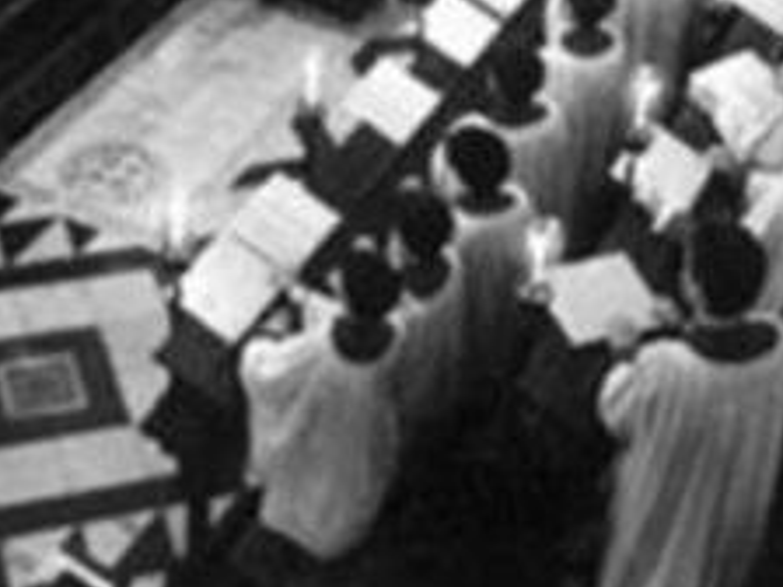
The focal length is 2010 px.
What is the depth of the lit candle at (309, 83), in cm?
693.8
